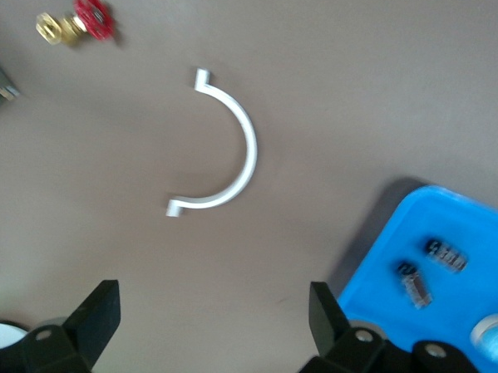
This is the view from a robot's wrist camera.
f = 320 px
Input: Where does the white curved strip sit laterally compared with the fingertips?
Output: 2.6 inches left
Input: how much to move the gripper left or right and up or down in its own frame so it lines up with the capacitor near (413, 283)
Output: 10.2 inches right and 4.3 inches down
